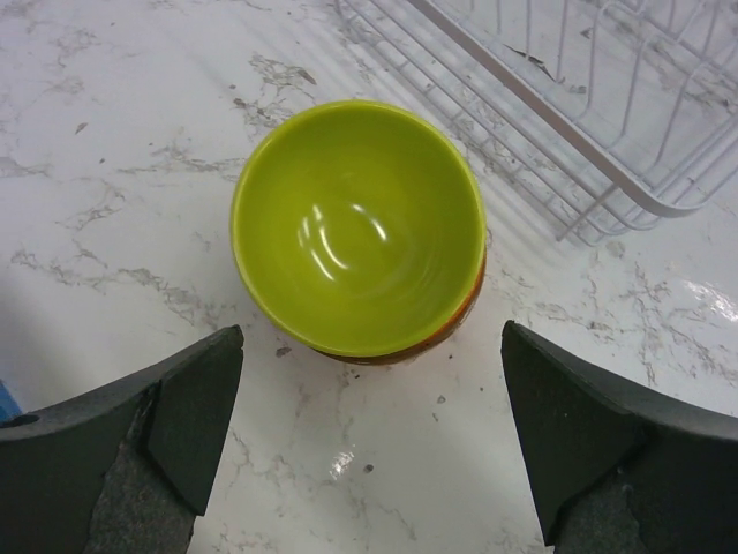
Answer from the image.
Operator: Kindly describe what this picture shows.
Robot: The picture shows a view from above of a shiny lime-green bowl resting on an orange-brown item between two dark gripper fingers, with a white wire rack nearby on a white marble-patterned surface.
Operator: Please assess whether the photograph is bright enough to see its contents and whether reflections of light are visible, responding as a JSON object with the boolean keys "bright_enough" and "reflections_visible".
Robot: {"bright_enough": true, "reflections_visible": true}
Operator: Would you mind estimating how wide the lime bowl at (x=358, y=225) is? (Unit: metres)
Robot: 0.110
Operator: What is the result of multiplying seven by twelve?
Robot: Eighty-four.
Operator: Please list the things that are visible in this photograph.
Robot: The photograph shows a lime-green bowl on top of an orange-brown item, a white wire rack, two dark gripper fingers, part of a blue object and a marble-patterned surface.
